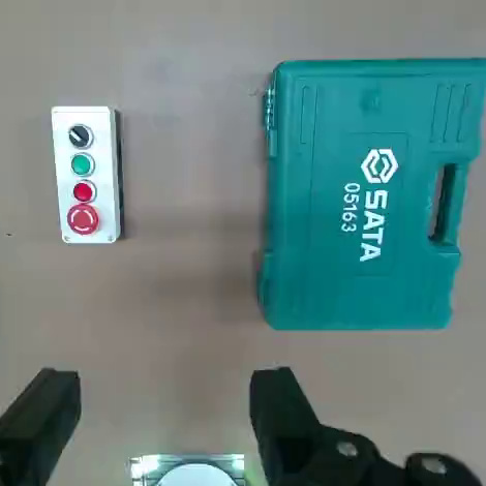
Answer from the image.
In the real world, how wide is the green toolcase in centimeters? roughly 26.0 cm
